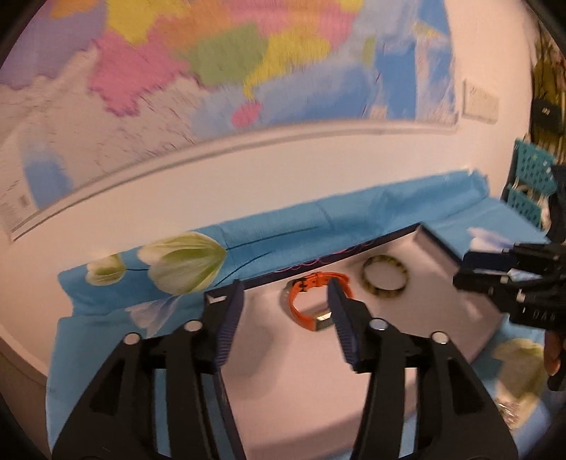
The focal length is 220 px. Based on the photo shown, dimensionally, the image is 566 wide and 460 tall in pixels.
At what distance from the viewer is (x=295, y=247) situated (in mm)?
303

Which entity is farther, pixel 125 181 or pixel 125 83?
pixel 125 181

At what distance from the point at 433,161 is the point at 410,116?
0.417ft

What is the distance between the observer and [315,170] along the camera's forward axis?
28.6 centimetres

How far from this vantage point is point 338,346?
0.179 metres

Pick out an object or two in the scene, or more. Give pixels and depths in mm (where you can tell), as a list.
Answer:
- orange watch (311, 300): 225 mm
- tortoiseshell bangle (385, 277)
- box (438, 247): 241 mm
- coloured wall map (212, 53): 165 mm

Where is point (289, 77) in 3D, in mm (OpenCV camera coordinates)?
(5, -172, 206)

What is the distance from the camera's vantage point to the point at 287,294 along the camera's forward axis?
0.230 meters

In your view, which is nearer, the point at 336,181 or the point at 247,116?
the point at 247,116

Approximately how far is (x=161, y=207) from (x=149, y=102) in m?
0.132

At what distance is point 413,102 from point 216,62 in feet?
0.976

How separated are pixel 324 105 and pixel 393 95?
0.121m

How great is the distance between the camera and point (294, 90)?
0.217m

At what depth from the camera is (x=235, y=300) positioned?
0.102 m

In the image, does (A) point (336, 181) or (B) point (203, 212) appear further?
(A) point (336, 181)

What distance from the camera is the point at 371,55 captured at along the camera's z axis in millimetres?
206

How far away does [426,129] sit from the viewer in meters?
0.300

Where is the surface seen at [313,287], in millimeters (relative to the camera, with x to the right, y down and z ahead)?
(33, 67, 239)
